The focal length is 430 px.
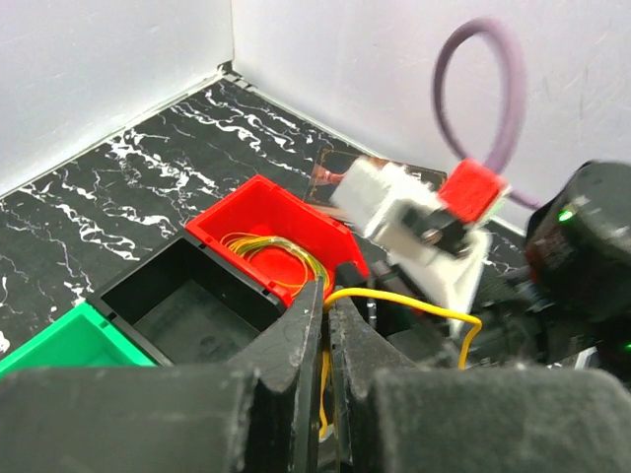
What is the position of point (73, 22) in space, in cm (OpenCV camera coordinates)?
(-31.8, -28.2, 56.9)

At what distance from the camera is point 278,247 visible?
0.560m

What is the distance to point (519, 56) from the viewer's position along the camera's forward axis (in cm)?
51.9

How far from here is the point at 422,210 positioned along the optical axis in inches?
6.27

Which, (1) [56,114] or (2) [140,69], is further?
(2) [140,69]

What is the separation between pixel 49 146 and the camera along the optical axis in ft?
2.030

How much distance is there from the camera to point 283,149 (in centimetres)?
69.3

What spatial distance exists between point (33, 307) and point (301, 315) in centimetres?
48.7

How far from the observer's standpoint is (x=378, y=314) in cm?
21.3

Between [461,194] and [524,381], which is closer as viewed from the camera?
[524,381]

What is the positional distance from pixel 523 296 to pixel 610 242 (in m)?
0.062

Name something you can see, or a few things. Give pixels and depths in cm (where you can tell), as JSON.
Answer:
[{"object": "yellow cable", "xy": [404, 299]}, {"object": "black bin", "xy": [187, 305], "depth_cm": 49.6}]

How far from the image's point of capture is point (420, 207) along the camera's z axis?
0.159 meters

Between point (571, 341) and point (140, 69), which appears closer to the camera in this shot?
point (571, 341)

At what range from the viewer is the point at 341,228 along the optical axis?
1.624 ft

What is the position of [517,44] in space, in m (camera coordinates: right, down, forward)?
(0.249, -0.236, 0.513)

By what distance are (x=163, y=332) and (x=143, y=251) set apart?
122 millimetres

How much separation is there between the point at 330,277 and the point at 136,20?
0.478 meters
